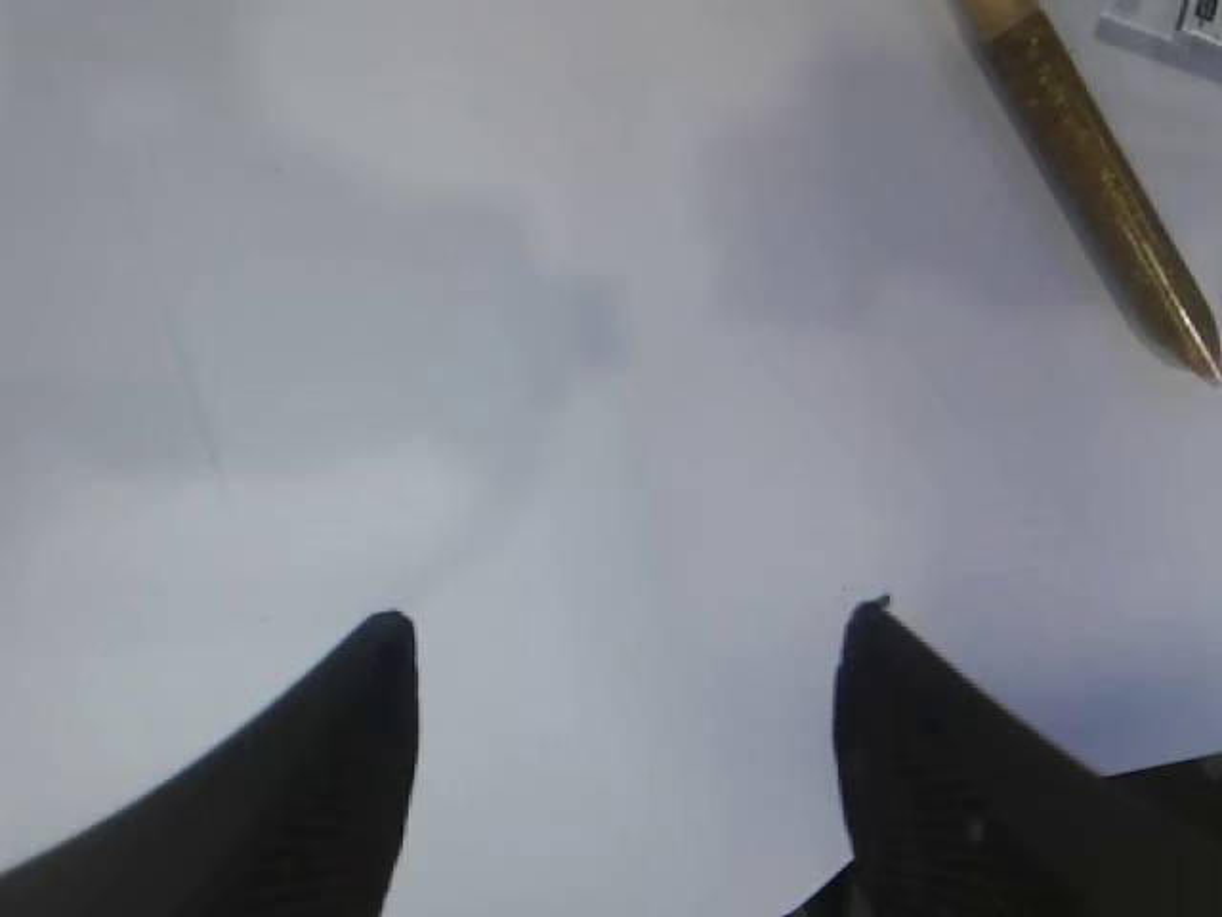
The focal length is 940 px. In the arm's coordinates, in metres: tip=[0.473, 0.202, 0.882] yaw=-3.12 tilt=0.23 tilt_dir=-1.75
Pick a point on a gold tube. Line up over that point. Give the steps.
Gold tube: at (1058, 113)
Where the gripper would land: (602, 486)
Gap right in the picture ~ 0.104 m
Gap up in the picture ~ 0.090 m
Picture right, in the arm's axes = (cos(yaw), sin(yaw)) = (cos(-3.12), sin(-3.12)) = (-1.000, -0.022)
Picture up, in the arm's axes = (-sin(yaw), cos(yaw)) = (0.022, -1.000)
Move = gap right * picture right + gap up * picture up = 0.104 * (-1.000, -0.022) + 0.090 * (0.022, -1.000) = (-0.102, -0.092) m
Target = tip + move = (0.473, 0.202) + (-0.102, -0.092) = (0.371, 0.110) m
Length of the move = sqrt((-0.102)**2 + (-0.092)**2) = 0.137 m
Lined up already (within 0.02 m)? 0.137 >= 0.02, so no
